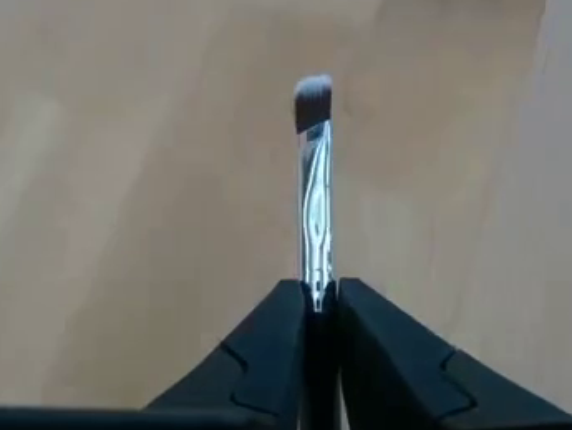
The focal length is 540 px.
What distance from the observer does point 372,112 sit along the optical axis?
162mm

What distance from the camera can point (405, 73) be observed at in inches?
6.54

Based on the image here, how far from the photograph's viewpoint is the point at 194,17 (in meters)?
0.18

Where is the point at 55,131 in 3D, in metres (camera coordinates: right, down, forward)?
(-0.073, -0.026, 0.165)

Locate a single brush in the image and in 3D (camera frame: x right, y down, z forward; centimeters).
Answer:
(314, 181), at (0.6, -0.7, 11.4)

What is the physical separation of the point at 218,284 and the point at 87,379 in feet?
0.14

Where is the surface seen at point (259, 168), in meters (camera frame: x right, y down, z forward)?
(-0.008, -0.014, 0.158)

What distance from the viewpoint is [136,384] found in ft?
0.46

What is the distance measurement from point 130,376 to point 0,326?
0.04 metres

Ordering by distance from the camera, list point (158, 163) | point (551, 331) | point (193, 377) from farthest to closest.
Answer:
point (158, 163) → point (551, 331) → point (193, 377)

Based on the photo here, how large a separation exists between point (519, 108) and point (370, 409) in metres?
0.12

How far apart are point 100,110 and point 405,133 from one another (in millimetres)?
94

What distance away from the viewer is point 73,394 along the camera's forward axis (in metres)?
0.14

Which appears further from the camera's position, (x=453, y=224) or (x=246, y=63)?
(x=246, y=63)

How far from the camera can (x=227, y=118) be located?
0.16m

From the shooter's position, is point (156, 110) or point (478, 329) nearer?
point (478, 329)

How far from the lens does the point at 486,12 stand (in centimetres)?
17.2

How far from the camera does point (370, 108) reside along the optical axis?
163 mm
